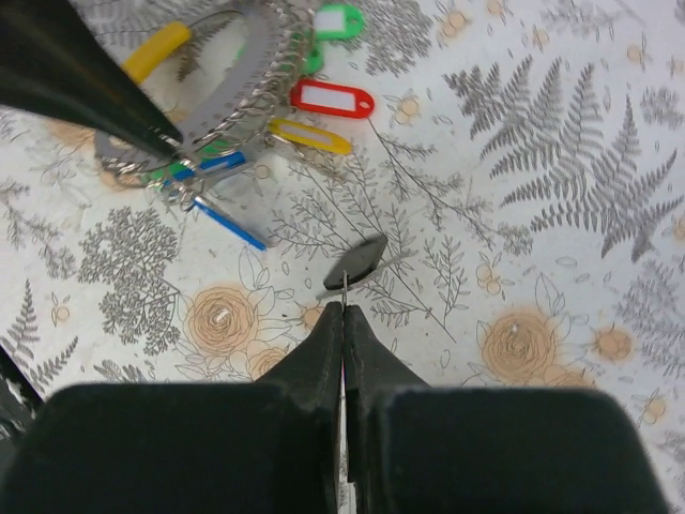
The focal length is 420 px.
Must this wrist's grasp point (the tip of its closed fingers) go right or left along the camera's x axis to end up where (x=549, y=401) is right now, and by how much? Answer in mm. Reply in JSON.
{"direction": "right", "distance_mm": 17}

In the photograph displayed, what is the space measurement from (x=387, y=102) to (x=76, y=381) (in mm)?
239

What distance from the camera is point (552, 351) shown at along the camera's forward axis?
241mm

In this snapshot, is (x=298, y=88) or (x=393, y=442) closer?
(x=393, y=442)

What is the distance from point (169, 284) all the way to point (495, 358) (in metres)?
0.191

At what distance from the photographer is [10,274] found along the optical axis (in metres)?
0.235

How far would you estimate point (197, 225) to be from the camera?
0.782 ft

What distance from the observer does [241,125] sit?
18.5cm

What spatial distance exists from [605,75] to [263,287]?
0.236 m

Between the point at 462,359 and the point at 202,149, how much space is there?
0.176 metres

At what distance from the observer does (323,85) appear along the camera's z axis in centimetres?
23.7

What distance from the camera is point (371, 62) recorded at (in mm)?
243

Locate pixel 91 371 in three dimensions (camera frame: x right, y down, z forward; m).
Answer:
(-0.144, 0.062, 0.235)

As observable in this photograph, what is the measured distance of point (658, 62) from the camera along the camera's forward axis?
0.809 feet

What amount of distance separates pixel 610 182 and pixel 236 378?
24.6 centimetres

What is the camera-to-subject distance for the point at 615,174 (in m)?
0.244

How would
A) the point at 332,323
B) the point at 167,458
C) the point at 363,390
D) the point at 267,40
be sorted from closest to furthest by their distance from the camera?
the point at 167,458, the point at 363,390, the point at 332,323, the point at 267,40

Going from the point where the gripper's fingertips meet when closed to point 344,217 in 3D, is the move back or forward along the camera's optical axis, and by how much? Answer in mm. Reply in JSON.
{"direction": "forward", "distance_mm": 91}

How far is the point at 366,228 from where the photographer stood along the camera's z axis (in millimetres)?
241

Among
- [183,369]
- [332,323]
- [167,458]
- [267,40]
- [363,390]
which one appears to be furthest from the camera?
[183,369]

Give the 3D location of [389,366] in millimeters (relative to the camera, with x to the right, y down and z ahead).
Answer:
(9, 22, 89)

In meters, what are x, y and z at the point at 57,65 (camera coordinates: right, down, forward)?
(-0.088, -0.060, 0.126)

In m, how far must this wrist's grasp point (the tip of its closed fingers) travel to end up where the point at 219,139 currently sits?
0.096

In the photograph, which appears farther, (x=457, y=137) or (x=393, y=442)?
(x=457, y=137)

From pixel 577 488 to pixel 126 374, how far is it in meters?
0.254

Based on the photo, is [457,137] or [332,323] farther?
[457,137]

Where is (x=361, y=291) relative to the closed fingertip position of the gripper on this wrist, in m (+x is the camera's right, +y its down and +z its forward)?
(0.009, -0.002, 0.090)
